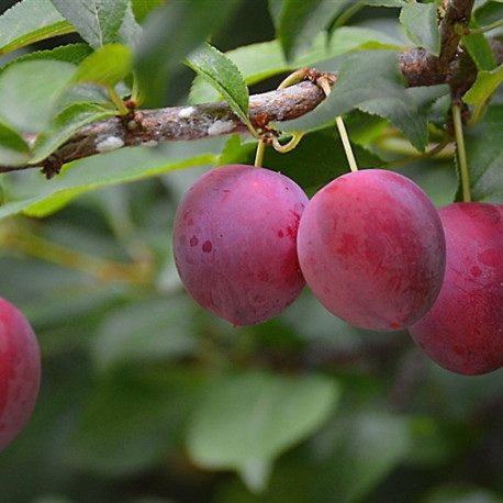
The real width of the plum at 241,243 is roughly 0.038 m.
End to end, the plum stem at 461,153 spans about 0.026 m.
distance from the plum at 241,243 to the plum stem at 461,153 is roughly 0.073 m
